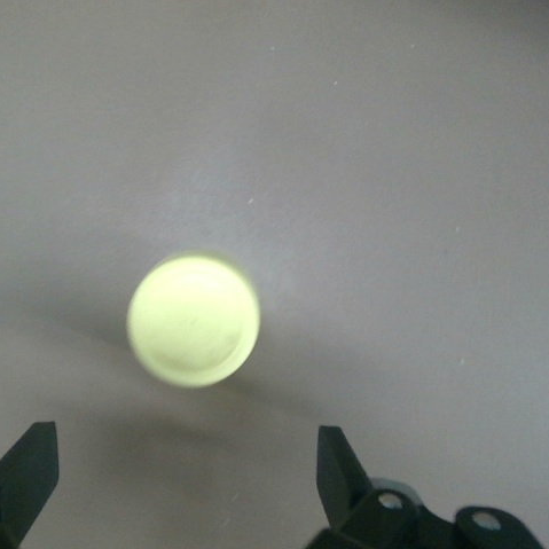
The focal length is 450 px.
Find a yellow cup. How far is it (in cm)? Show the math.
Position in the image: (191, 319)
Endpoints: (163, 381), (224, 260)
Span in pixels = √((224 − 163)² + (381 − 260)²) = 136 px
True span ≈ 5.9 cm
Depth = focal length × true span ÷ span in pixels = 450 × 5.9 ÷ 136 = 19.5 cm
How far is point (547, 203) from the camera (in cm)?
27.9
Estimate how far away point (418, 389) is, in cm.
27.4
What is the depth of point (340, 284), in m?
0.275
